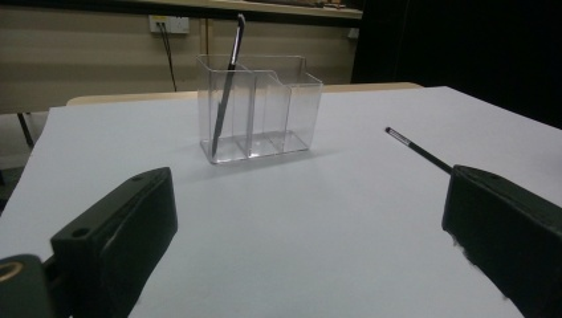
teleop here, will the organizer at pixel 276,92 fit between the pads at 80 mm open? Answer yes or no.
Answer:
no
